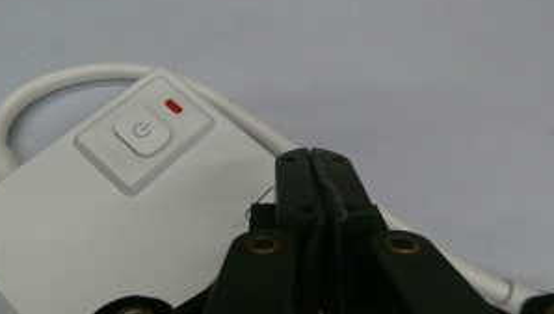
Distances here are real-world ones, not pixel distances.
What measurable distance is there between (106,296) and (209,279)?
28mm

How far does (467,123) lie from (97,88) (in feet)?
0.53

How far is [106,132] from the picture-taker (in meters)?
0.13

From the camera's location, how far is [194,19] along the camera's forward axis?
193mm

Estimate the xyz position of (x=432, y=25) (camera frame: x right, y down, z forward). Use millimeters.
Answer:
(79, -67, 209)

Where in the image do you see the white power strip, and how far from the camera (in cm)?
(118, 216), 12.1 cm

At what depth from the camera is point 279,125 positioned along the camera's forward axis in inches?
6.72

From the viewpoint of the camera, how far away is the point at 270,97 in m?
0.18

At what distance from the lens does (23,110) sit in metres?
0.16

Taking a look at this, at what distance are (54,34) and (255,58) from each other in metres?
0.09

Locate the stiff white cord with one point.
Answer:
(49, 84)

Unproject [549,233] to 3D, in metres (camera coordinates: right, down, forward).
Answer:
(0.111, 0.031, 0.161)

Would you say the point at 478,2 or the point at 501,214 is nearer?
the point at 501,214

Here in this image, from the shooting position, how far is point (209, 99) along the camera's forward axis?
0.17m

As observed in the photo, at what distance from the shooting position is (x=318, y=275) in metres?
0.08

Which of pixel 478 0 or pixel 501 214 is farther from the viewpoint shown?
pixel 478 0

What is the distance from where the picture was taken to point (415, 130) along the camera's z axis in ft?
0.58

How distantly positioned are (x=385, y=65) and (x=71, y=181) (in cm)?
14.3

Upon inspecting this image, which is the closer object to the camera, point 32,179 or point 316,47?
point 32,179
